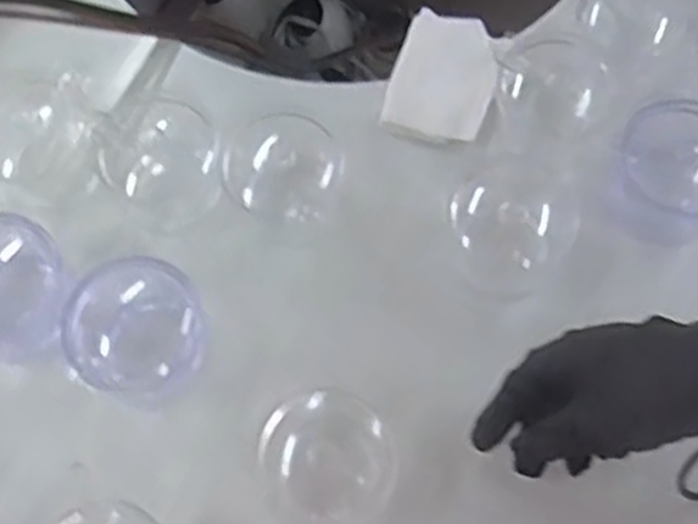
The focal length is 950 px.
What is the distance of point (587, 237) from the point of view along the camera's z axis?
0.623m

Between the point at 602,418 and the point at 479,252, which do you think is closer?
the point at 602,418

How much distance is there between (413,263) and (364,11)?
89.2 cm

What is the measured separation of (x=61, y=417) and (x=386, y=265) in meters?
0.240

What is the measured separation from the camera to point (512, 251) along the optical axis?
627 mm

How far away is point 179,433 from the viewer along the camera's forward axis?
0.614 meters

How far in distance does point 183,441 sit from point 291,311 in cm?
10.8

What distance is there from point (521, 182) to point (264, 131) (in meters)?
0.178

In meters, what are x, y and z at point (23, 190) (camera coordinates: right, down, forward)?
(-0.223, -0.049, 0.653)

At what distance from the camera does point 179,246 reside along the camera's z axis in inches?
25.41

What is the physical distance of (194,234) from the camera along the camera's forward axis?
25.45 inches

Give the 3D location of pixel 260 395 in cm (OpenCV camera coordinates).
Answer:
(-5.8, 8.6, 63.2)

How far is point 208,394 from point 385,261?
0.472 ft

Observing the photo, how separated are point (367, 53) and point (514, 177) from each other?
2.733ft

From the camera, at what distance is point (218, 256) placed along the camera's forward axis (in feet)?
2.109

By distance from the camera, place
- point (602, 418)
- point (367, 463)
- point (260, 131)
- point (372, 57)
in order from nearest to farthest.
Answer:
1. point (602, 418)
2. point (367, 463)
3. point (260, 131)
4. point (372, 57)

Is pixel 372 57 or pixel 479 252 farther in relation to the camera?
pixel 372 57

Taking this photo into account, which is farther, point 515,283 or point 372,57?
point 372,57

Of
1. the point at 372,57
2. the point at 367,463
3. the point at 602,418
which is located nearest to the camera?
the point at 602,418

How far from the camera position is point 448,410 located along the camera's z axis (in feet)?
2.092

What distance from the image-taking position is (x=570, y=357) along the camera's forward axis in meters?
0.519

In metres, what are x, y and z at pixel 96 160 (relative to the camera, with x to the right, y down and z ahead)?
(-0.162, -0.066, 0.611)

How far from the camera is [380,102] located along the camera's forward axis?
66.7cm
